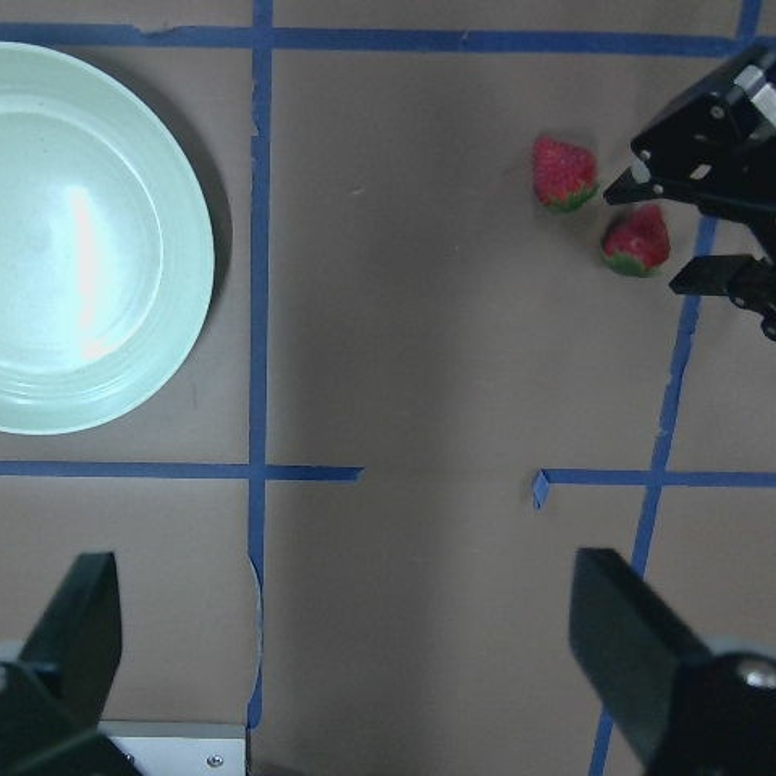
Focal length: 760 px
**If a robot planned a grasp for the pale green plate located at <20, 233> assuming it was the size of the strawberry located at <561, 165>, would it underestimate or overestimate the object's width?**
underestimate

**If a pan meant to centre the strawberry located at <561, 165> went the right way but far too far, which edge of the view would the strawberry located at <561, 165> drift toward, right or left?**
left

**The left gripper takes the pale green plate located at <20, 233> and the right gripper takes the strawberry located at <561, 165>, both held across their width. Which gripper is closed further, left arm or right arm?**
right arm

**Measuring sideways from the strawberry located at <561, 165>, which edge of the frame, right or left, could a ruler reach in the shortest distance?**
right

